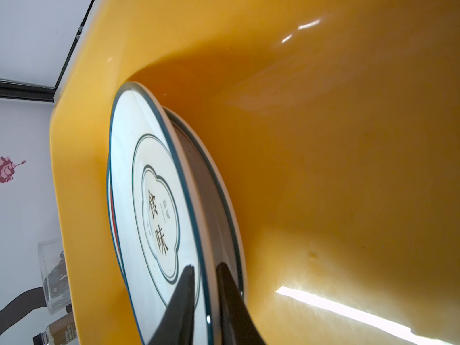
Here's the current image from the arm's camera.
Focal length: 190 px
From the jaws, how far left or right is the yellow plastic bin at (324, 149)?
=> Right 5.7 cm
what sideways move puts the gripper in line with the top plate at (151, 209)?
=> Left 4.1 cm
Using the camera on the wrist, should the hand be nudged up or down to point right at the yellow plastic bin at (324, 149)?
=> Up
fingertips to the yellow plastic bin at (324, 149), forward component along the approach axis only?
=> 2.0 cm
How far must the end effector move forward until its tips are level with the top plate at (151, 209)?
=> 6.2 cm
